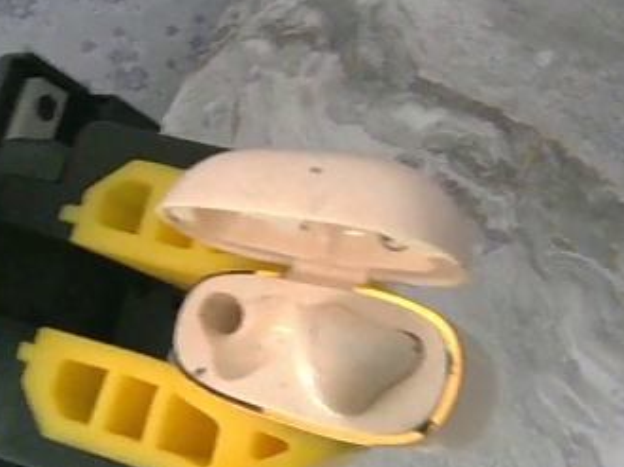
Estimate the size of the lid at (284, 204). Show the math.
Physical size ≈ 4.7 cm
Edges: (177, 184), (471, 240)
Size in the image = √((471 - 177)² + (240 - 184)²) = 299 px
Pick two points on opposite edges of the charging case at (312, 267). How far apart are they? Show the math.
Physical size ≈ 4.0 cm
Edges: (301, 427), (320, 154)
Size in the image = √((320 - 301)² + (427 - 154)²) = 274 px
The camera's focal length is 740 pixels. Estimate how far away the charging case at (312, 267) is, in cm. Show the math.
Depth = focal length × physical size / size in the image = 740 × 4.0 / 274 = 10.8 cm
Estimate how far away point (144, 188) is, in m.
0.146
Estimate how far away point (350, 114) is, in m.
0.506
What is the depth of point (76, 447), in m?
0.135
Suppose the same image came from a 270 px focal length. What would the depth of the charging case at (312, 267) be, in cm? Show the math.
Depth = focal length × physical size / size in the image = 270 × 4.0 / 274 = 3.9 cm
